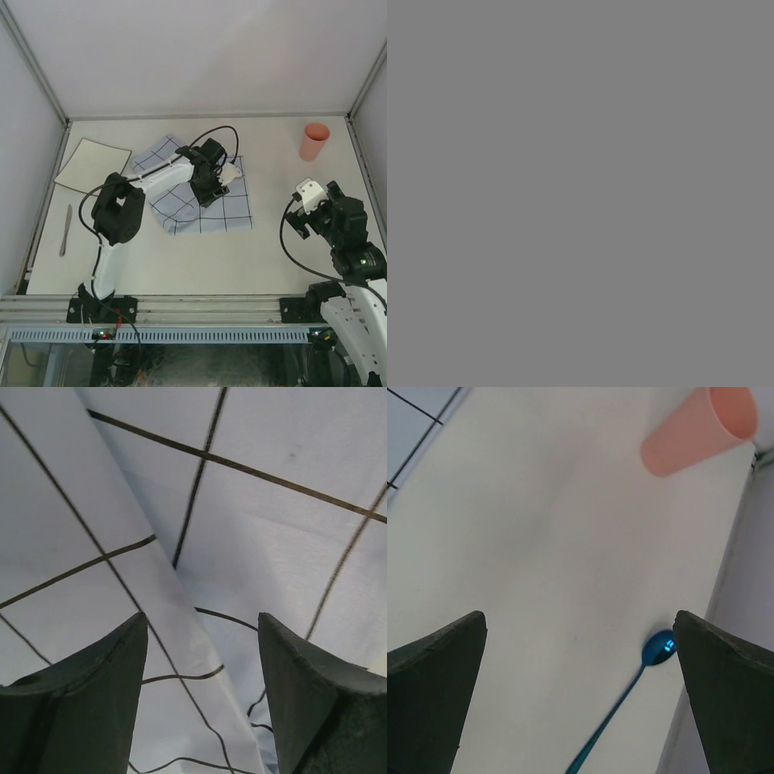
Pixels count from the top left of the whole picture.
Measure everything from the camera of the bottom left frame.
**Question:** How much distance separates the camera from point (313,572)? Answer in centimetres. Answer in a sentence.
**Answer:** From where the picture was taken, point (313,572) is about 16.2 centimetres away.

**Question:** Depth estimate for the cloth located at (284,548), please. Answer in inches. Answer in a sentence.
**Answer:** The distance between the lens and the cloth located at (284,548) is 6.2 inches.

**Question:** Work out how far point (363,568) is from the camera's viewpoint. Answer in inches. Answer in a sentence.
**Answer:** Along the camera's viewing axis, point (363,568) is 6.2 inches out.

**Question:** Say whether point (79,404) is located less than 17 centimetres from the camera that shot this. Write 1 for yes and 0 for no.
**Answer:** 1

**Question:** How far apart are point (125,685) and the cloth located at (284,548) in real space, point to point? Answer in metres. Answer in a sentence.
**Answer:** The Euclidean distance from point (125,685) to the cloth located at (284,548) measures 0.099 metres.

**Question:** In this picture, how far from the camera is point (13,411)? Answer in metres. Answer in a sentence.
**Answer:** Measured from the camera, point (13,411) is 0.134 metres away.

